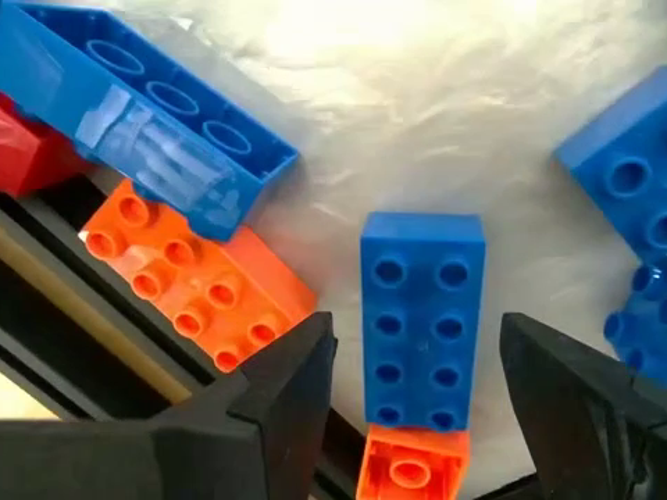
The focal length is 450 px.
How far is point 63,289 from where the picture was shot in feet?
0.500

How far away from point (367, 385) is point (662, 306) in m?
0.078

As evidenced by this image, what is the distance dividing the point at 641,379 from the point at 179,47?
5.04 inches

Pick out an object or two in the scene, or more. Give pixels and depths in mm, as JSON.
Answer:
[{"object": "orange block", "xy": [410, 465], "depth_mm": 142}, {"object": "blue two-by-four block", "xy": [421, 313], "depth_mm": 114}]

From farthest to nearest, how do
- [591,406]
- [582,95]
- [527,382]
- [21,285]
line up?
[21,285] → [582,95] → [527,382] → [591,406]

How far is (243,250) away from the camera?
130 millimetres

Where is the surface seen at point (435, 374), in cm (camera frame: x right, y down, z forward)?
(2.8, 3.4, 12.0)

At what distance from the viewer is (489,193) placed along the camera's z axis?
12.2cm

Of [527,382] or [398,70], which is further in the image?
[398,70]

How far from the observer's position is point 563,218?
121 millimetres

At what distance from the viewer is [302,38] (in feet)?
0.377

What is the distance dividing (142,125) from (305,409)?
6.9cm

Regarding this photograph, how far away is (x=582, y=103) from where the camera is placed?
108mm

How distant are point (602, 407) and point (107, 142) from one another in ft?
0.354

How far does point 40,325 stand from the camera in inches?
6.12

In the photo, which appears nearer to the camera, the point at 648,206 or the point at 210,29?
the point at 648,206

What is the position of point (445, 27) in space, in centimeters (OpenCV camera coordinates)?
(2.7, -5.4, 10.7)

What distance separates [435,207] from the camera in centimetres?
12.7
